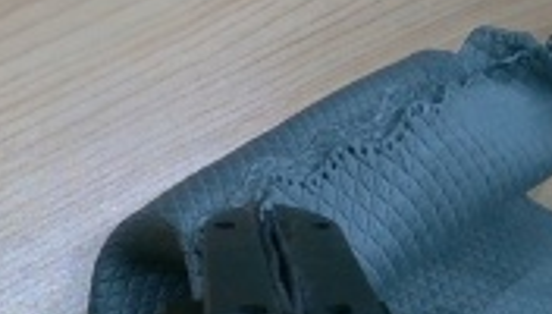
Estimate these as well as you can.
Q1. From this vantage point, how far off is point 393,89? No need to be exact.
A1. Maybe 5 inches.

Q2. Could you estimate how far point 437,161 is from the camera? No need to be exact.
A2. Close to 5 inches.

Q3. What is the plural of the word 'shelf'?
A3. The plural of 'shelf' is 'shelves'.

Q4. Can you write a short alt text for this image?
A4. Close-up of a gripper at a folded, textured grey-blue cloth on a pale wooden surface.

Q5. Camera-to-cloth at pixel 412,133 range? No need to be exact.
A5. 5 inches.

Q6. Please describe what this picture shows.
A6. A dark gripper is at a folded grey-blue textured cloth with a ragged seam, which lies on a light wood-grain surface.

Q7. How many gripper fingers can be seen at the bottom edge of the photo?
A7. There are two gripper fingers at the bottom edge.

